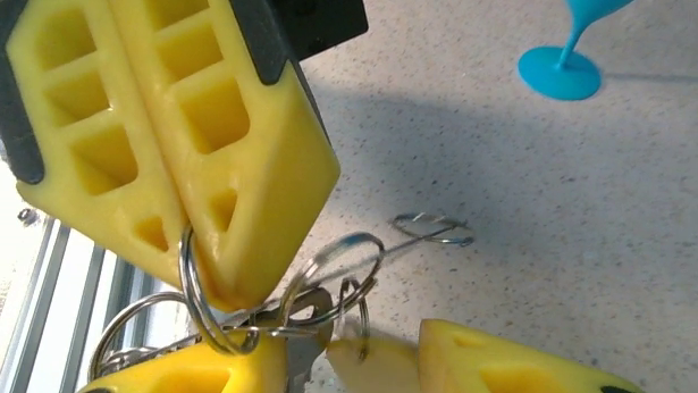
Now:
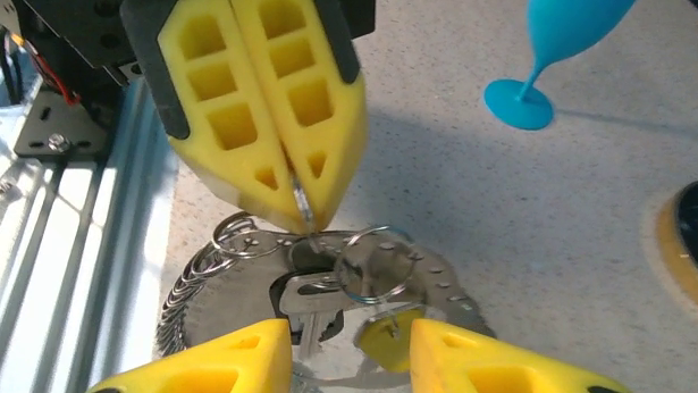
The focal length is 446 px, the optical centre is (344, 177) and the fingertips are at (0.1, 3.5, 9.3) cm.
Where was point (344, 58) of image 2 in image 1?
[260, 47]
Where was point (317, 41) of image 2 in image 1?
[223, 26]
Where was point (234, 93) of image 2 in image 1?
[105, 112]
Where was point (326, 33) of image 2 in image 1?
[234, 14]
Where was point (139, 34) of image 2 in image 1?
out of view
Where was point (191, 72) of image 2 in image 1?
[49, 87]
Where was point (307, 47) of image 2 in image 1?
[211, 35]
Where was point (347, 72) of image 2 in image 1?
[267, 66]
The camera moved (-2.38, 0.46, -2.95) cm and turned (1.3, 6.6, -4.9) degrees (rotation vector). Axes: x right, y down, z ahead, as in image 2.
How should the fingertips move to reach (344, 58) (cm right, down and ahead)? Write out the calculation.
In image 1: (260, 47)
Lens distortion: small
Without the rotation = (260, 47) rotated by (-1.3, -6.6, 4.9) degrees = (218, 45)
Parallax in x = 218 - 344 = -126 px
Pixels from centre = 218 - 344 = -126 px
Depth = (focal length × move right - pixels from centre × move ahead) / parallax = (446 × (-2.38) - (-126) × (-2.95)) / (-126) = (-1061.48 - 371.7) / (-126) = -1433.18 / (-126) = 11.4 cm
Right of the camera = (x - centre x) × depth / focal length = (344 - 344) × 11.4 / 446 = 0.0 cm
Down from the camera = (y - centre y) × depth / focal length = (58 - 177) × 11.4 / 446 = -3.0 cm
Offset = (right, down, depth) - fingertips = (0.0, -3.0, 11.4) - (0.1, 3.5, 9.3) = (-0.1, -6.5, 2.1) cm
Is that point where the fingertips would close? no
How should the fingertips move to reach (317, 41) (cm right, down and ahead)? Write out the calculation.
In image 1: (223, 26)
Lens distortion: small
Without the rotation = (223, 26) rotated by (-1.3, -6.6, 4.9) degrees = (181, 20)
Parallax in x = 181 - 317 = -136 px
Pixels from centre = 181 - 344 = -163 px
Depth = (focal length × move right - pixels from centre × move ahead) / parallax = (446 × (-2.38) - (-163) × (-2.95)) / (-136) = (-1061.48 - 480.85) / (-136) = -1542.33 / (-136) = 11.3 cm
Right of the camera = (x - centre x) × depth / focal length = (317 - 344) × 11.3 / 446 = -0.7 cm
Down from the camera = (y - centre y) × depth / focal length = (41 - 177) × 11.3 / 446 = -3.4 cm
Offset = (right, down, depth) - fingertips = (-0.7, -3.4, 11.3) - (0.1, 3.5, 9.3) = (-0.8, -6.9, 2.0) cm
Is that point where the fingertips would close? no
